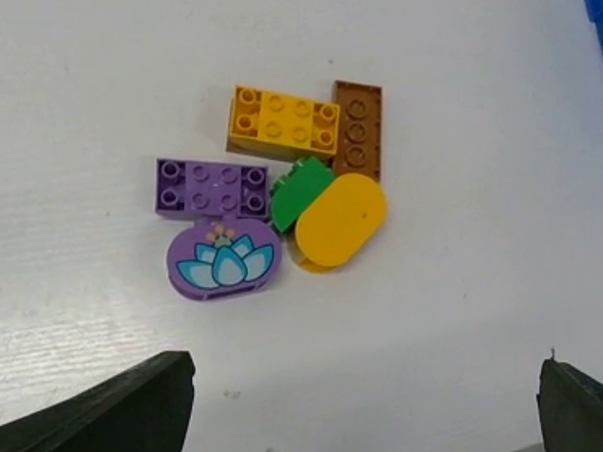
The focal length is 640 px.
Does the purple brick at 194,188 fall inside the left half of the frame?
yes
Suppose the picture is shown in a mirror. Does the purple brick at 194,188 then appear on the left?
no
